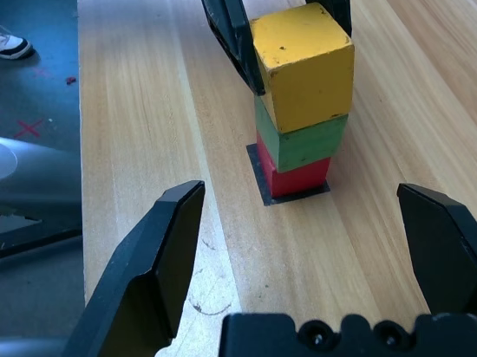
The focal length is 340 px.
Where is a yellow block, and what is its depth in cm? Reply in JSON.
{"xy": [305, 52], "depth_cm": 14.0}
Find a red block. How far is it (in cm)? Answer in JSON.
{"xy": [309, 177], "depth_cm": 23.1}
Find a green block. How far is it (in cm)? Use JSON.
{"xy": [296, 149], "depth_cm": 19.0}
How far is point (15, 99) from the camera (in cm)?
126.5
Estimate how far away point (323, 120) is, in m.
0.167
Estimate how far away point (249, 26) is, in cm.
14.6
